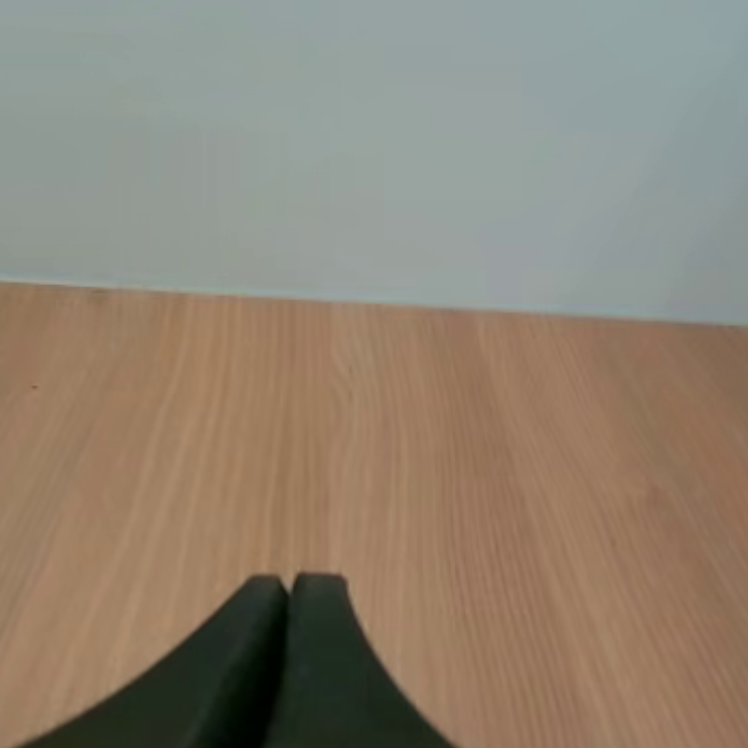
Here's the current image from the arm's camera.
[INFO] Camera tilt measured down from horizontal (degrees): 33 degrees
